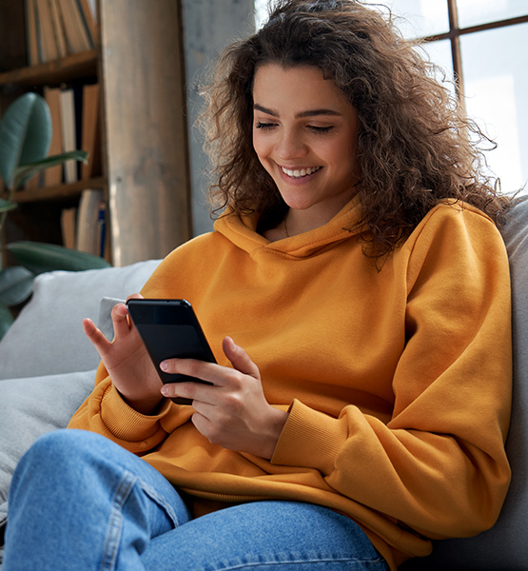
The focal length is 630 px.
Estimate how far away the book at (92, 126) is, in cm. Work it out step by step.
Opposite edges: (91, 84), (90, 178)
Actual size ≈ 34.8 cm
Size in pixels = √((91 − 90)² + (178 − 84)²) = 94 px
Depth = focal length × actual size ÷ size in pixels = 630 × 34.8 ÷ 94 = 233.2 cm
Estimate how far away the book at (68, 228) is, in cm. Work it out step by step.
Opposite edges: (68, 208), (68, 248)
Actual size ≈ 15.6 cm
Size in pixels = 248 − 208 = 40 px
Depth = focal length × actual size ÷ size in pixels = 630 × 15.6 ÷ 40 = 245.7 cm
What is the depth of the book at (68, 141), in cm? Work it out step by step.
Opposite edges: (66, 89), (72, 182)
Actual size ≈ 35.1 cm
Size in pixels = √((72 − 66)² + (182 − 89)²) = 93 px
Depth = focal length × actual size ÷ size in pixels = 630 × 35.1 ÷ 93 = 237.8 cm
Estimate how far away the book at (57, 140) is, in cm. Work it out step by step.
Opposite edges: (53, 88), (53, 185)
Actual size ≈ 37.3 cm
Size in pixels = 185 − 88 = 97 px
Depth = focal length × actual size ÷ size in pixels = 630 × 37.3 ÷ 97 = 242.3 cm
